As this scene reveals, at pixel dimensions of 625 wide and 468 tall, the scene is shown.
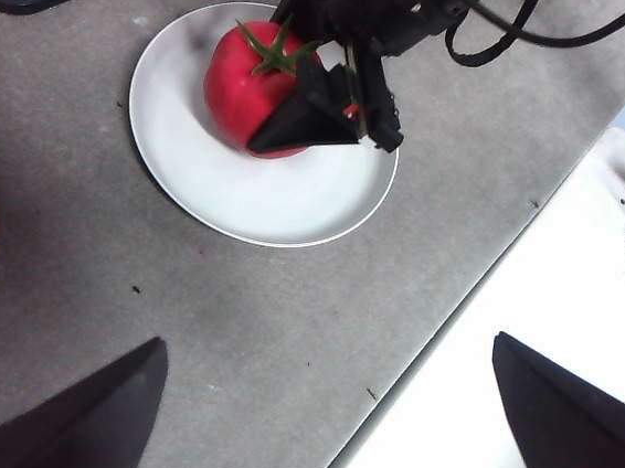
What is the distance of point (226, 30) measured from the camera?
0.367 meters

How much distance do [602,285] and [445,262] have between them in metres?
0.152

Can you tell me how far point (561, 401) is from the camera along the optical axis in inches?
3.48

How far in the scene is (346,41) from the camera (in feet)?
0.934

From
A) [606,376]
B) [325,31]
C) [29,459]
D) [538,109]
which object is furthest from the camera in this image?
[538,109]

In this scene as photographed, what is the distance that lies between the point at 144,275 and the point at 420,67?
0.936 feet

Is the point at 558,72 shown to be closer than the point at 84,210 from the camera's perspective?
No

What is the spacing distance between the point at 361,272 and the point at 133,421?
254mm

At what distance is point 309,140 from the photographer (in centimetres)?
29.7

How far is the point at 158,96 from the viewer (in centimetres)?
33.5

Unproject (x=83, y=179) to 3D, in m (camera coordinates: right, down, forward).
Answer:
(-0.138, -0.033, 0.309)

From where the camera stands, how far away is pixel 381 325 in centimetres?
34.2

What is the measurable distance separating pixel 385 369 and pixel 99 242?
0.643ft

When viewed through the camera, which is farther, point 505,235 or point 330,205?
point 505,235

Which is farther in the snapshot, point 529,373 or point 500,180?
point 500,180

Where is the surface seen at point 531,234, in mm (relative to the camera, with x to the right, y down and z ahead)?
(182, 0, 410)

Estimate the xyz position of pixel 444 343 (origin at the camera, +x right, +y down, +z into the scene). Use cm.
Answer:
(9.3, 7.8, 35.3)

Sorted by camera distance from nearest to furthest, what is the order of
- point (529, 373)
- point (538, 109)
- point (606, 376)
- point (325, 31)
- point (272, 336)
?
point (529, 373) → point (325, 31) → point (272, 336) → point (606, 376) → point (538, 109)

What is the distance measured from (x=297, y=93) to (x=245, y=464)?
213 millimetres

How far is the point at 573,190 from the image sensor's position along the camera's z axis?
443 millimetres

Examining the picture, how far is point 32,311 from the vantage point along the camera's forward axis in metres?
0.279

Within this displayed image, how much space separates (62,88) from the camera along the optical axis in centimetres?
32.2

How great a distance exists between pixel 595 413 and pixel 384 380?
0.258 metres
